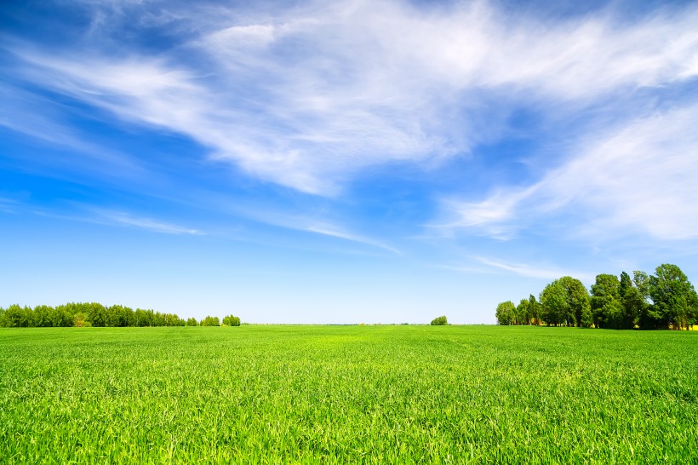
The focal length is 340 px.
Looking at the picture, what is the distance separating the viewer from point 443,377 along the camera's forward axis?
943 centimetres

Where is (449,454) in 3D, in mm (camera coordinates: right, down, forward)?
(1227, 2720, 4109)

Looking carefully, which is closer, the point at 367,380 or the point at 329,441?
the point at 329,441

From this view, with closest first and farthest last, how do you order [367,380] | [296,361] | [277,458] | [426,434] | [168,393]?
[277,458], [426,434], [168,393], [367,380], [296,361]

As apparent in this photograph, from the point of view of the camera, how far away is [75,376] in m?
9.59

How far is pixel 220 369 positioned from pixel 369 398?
20.6 feet

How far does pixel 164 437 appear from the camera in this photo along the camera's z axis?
15.6 ft

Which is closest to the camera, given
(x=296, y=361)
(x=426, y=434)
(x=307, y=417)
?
(x=426, y=434)

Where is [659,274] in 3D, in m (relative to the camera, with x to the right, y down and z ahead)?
(64.25, 8.73, 69.38)

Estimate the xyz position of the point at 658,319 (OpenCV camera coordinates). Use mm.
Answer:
(62344, 17580, 67500)

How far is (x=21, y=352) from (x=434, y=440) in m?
25.3

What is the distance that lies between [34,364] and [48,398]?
8.18 meters

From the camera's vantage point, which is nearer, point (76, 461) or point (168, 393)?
point (76, 461)

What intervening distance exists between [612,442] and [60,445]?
24.9 ft

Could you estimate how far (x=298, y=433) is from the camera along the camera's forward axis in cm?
489

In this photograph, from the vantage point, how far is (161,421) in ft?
17.6

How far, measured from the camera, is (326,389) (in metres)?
7.86

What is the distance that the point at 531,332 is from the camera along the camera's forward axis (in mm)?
50219

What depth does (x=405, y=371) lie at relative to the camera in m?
10.4

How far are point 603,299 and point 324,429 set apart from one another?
94515 mm

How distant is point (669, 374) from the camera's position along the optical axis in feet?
34.7

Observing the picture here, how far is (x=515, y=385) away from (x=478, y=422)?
3698mm

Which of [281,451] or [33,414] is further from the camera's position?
[33,414]
